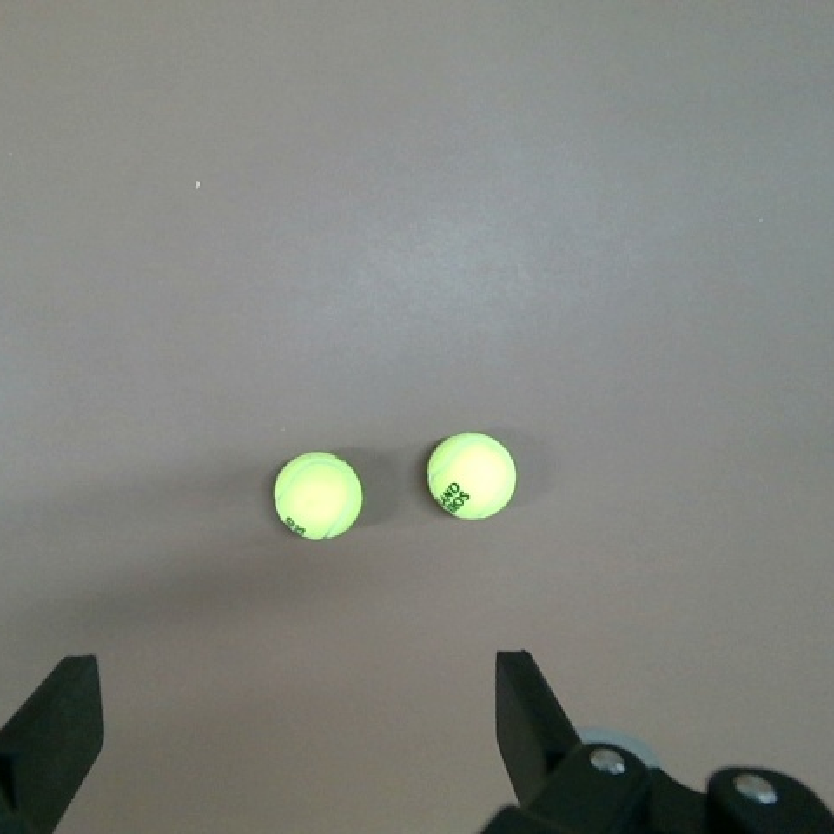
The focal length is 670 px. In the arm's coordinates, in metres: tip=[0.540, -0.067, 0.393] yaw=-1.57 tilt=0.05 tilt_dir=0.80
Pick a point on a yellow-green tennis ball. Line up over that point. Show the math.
Yellow-green tennis ball: pixel (317, 490)
Spot straight below the gripper: (341, 459)
Gap right in the picture ≈ -0.017 m
Gap up in the picture ≈ -0.021 m
Picture right, in the arm's axes = (cos(yaw), sin(yaw)) = (cos(-1.57), sin(-1.57)) = (0.001, -1.000)
Picture up, in the arm's axes = (-sin(yaw), cos(yaw)) = (1.000, 0.001)
Move = gap right × picture right + gap up × picture up = -0.017 × (0.001, -1.000) + (-0.021) × (1.000, 0.001) = (-0.021, 0.017) m
Target = tip + move = (0.540, -0.067) + (-0.021, 0.017) = (0.519, -0.050) m
Distance to move = √((-0.021)² + 0.017²) = 0.027 m
Lined up already (within 0.02 m)? 0.027 ≥ 0.02, so no
